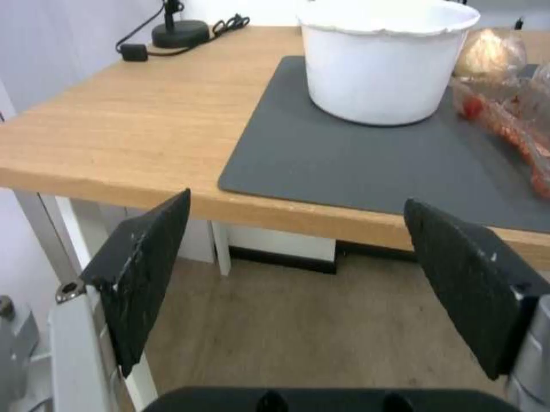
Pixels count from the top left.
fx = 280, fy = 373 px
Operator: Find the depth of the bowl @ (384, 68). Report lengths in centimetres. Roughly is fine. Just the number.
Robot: 31
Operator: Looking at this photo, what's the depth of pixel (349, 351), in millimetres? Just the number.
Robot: 1000
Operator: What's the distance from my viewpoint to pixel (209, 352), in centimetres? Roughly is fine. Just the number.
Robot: 103
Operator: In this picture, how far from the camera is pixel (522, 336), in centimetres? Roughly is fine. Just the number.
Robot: 7
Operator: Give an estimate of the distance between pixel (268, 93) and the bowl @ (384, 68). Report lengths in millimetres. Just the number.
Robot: 188
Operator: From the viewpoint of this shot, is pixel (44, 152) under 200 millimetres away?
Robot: nope
